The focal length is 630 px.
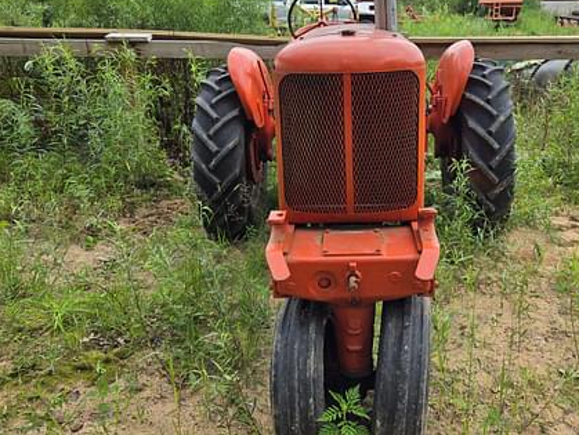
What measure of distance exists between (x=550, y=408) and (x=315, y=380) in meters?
1.10

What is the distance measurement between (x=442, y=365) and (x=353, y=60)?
4.51 ft

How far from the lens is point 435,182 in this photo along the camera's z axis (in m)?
4.23

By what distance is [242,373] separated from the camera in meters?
2.72

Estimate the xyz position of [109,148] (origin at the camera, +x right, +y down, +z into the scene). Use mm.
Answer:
(-1274, -495, 4549)

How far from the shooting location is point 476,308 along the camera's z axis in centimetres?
316

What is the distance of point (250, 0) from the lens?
6.82 meters

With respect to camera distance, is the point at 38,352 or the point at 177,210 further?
the point at 177,210

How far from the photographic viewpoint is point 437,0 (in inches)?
806

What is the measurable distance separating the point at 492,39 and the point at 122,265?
352cm

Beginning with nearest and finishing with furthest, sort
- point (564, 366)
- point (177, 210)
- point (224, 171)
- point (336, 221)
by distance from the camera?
point (336, 221)
point (564, 366)
point (224, 171)
point (177, 210)

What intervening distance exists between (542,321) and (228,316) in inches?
59.7

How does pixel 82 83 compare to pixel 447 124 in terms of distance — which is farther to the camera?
pixel 82 83

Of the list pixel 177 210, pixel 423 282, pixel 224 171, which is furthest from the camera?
pixel 177 210

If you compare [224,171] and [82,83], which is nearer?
[224,171]

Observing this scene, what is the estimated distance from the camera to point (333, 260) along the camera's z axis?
1.92 metres

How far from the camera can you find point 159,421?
251 centimetres

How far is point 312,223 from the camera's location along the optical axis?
2310 millimetres

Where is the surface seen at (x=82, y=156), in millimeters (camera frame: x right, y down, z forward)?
(-1553, -462, 4823)

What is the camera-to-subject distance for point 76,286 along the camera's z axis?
3391mm

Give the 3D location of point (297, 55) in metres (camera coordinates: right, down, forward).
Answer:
(0.03, -0.55, 2.13)

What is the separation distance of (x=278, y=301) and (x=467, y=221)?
1.19m

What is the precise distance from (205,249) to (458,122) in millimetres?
1569
